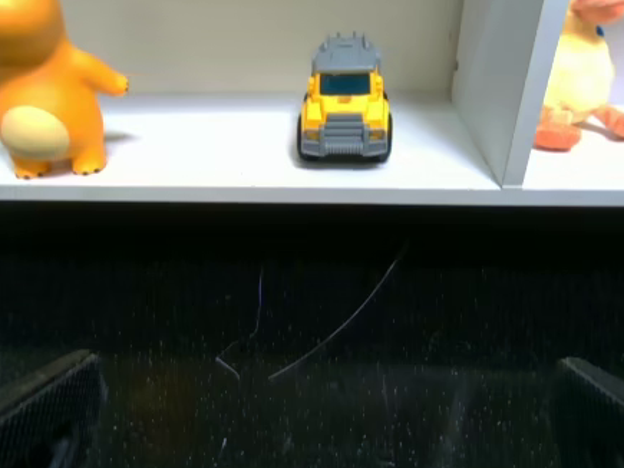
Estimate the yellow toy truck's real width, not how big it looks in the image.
About 5.4 centimeters.
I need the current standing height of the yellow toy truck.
About 6.7 centimeters.
